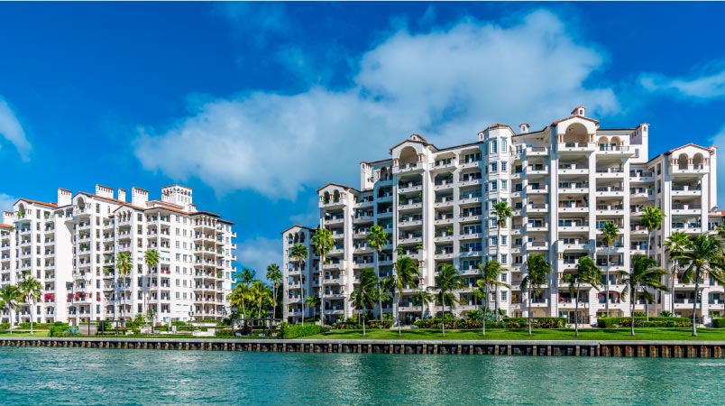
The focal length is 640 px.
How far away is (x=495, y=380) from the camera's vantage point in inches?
2638

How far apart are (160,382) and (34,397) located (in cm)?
1274

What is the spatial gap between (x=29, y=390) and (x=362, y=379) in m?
35.1

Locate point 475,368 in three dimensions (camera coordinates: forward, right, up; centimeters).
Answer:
(7681, 1358, -1985)

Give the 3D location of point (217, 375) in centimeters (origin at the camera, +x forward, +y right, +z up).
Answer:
(7700, -1741, -2077)

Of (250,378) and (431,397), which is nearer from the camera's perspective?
(431,397)

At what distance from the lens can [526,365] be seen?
259ft

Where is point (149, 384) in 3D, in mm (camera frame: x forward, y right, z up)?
(69375, -23111, -19691)

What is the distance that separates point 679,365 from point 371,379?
37.3 metres

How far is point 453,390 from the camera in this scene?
61.5 metres

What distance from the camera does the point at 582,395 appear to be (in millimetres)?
57281

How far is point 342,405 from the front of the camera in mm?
55750

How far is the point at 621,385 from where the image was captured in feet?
205

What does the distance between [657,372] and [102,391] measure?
5970 centimetres

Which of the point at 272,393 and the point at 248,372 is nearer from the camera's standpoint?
the point at 272,393

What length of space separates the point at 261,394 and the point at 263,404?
524cm

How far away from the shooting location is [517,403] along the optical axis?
54.8 meters

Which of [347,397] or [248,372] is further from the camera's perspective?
[248,372]

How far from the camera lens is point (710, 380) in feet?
212

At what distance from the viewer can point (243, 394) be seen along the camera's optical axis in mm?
62562

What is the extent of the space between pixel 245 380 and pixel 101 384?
50.9 ft
